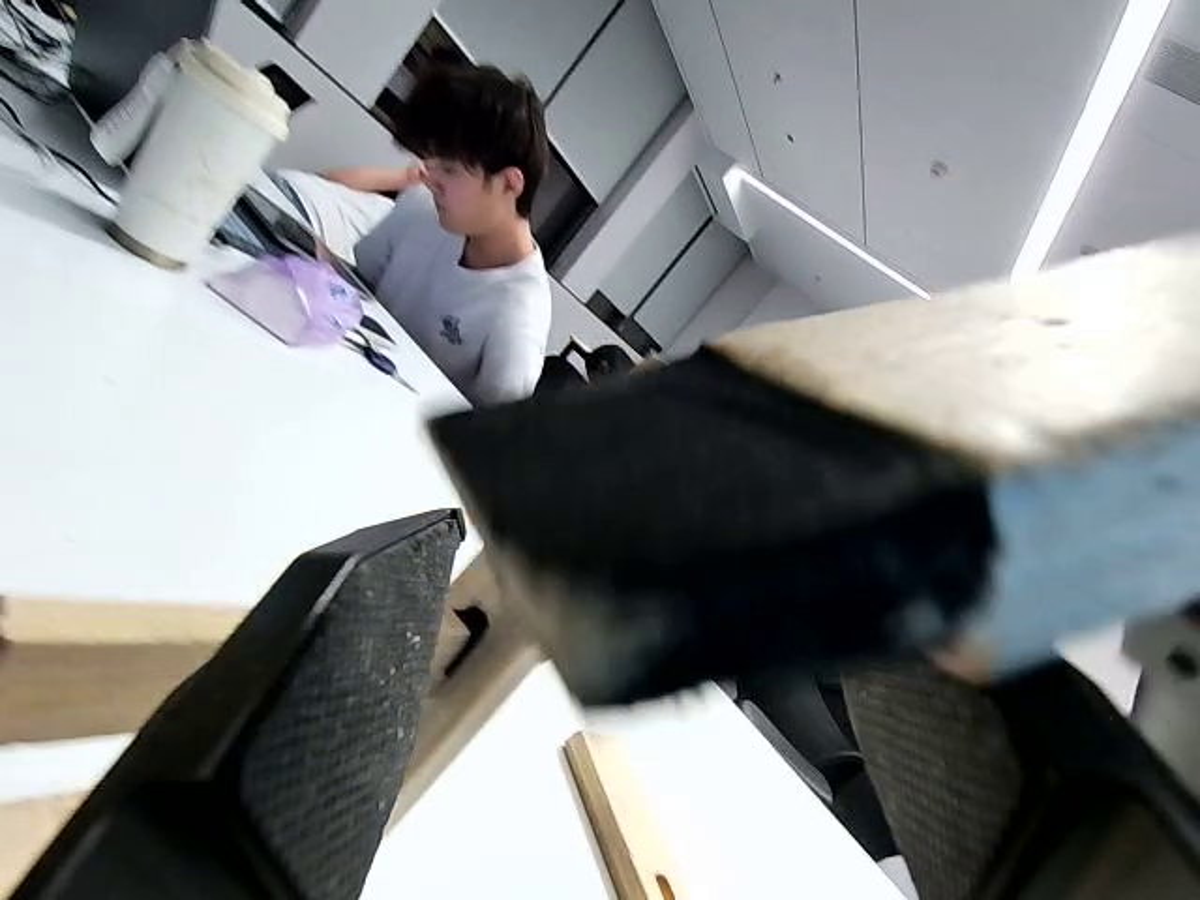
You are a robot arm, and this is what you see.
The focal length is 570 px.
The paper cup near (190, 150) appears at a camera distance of 46.5 centimetres.
